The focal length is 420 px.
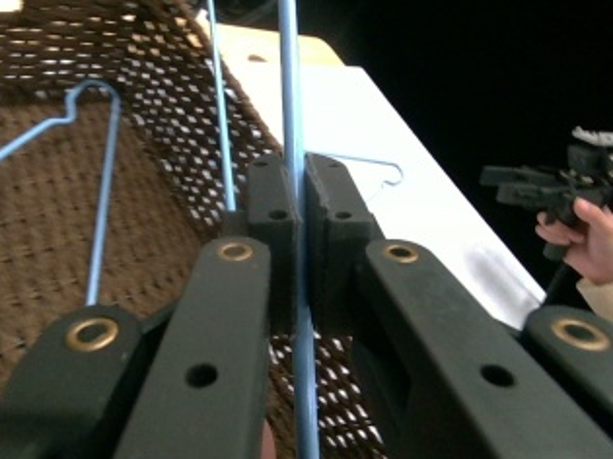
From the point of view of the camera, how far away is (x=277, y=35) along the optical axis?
2.268ft

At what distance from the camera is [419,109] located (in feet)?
4.210

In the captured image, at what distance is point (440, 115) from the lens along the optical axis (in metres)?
1.245

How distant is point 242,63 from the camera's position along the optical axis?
53.9 cm

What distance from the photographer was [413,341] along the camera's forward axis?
2.49 inches

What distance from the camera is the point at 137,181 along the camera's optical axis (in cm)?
33.0

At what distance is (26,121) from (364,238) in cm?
31.3

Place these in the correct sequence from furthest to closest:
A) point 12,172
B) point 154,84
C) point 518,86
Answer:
1. point 518,86
2. point 154,84
3. point 12,172

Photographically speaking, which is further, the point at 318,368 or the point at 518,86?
the point at 518,86

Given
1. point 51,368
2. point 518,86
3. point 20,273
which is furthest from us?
point 518,86

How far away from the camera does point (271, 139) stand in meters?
0.270

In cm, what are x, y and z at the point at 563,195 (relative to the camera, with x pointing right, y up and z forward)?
(30.5, 4.1, 53.0)

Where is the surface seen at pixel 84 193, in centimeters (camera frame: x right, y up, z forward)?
(-16.2, 2.6, 29.4)

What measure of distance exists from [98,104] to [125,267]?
0.516 ft

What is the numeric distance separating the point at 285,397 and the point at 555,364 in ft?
0.887

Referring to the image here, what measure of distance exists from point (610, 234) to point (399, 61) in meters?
0.928

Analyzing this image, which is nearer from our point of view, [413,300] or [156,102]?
[413,300]

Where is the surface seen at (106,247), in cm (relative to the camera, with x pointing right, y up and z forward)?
(-13.9, -1.3, 28.2)

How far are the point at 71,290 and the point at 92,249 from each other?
34 millimetres

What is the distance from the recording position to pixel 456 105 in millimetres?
1213

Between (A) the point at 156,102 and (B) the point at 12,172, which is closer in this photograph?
(B) the point at 12,172

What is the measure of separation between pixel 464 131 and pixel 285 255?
1236 mm

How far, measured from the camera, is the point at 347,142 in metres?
0.594
